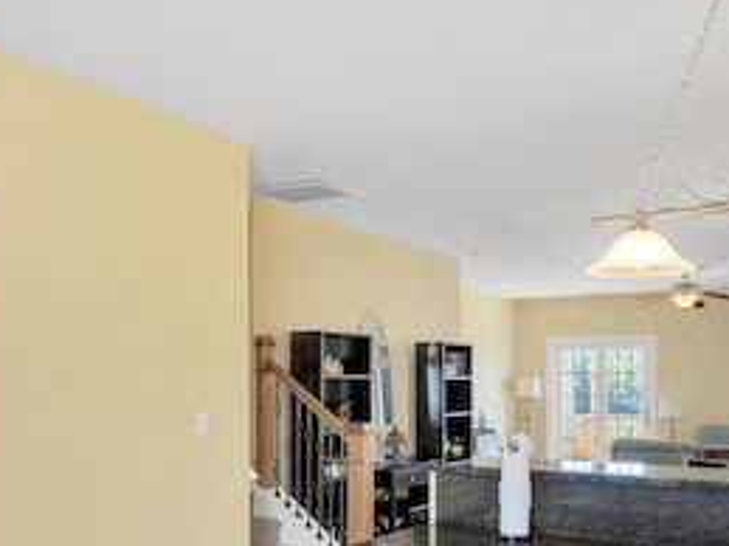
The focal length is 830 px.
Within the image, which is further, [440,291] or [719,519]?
[440,291]

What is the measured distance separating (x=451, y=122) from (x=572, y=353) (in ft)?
26.1

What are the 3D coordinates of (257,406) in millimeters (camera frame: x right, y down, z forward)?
(-728, 928, 5595)

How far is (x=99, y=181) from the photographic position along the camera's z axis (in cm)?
357

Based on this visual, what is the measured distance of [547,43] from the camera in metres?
3.13

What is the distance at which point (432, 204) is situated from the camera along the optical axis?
5.84 meters

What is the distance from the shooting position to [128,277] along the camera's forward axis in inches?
143

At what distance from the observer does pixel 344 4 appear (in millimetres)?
2818

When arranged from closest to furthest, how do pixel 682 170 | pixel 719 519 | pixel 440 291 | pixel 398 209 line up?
pixel 719 519
pixel 682 170
pixel 398 209
pixel 440 291

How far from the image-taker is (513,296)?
1143 centimetres

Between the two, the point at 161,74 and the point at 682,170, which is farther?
the point at 682,170

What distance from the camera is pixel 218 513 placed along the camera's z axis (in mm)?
3996

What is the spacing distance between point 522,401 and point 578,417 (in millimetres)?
812

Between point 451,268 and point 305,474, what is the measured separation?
130 inches

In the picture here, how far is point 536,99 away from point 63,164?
200cm

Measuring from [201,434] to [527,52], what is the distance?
223 cm

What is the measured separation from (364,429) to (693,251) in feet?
13.5

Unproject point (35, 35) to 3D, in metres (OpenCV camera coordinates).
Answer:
(-1.16, -0.82, 3.07)

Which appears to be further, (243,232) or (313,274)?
(313,274)

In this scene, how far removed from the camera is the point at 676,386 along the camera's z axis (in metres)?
10.5

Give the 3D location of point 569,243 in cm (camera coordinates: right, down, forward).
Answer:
(177, -22, 726)

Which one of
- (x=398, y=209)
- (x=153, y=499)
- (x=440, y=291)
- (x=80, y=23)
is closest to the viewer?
(x=80, y=23)

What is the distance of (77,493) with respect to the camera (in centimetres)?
332
